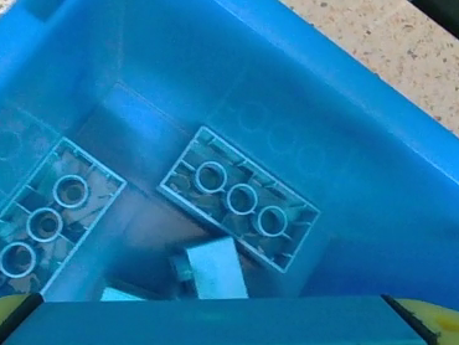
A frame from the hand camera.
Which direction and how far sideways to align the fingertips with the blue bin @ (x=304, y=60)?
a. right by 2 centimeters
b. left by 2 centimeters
a
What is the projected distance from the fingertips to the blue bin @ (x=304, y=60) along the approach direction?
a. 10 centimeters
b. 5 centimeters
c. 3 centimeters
b
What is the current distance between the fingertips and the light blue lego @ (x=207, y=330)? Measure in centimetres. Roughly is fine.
2 centimeters
